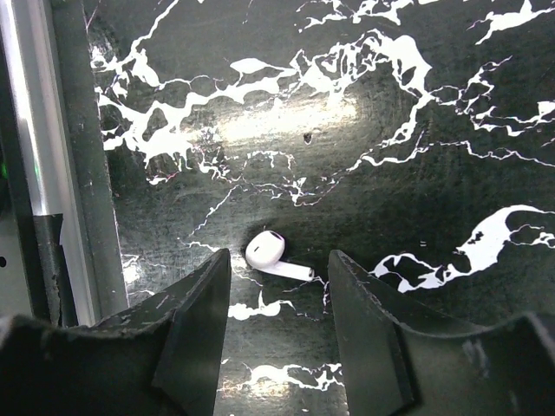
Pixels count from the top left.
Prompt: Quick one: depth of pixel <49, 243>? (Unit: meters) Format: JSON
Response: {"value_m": 0.185}

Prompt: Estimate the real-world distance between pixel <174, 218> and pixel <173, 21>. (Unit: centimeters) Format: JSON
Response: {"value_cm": 9.5}

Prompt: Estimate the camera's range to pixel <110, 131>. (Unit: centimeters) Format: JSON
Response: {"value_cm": 17.4}

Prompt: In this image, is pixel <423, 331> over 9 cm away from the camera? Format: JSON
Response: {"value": false}

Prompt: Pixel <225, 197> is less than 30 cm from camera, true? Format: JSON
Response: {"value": true}

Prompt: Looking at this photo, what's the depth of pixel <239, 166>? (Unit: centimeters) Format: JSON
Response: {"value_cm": 15.9}

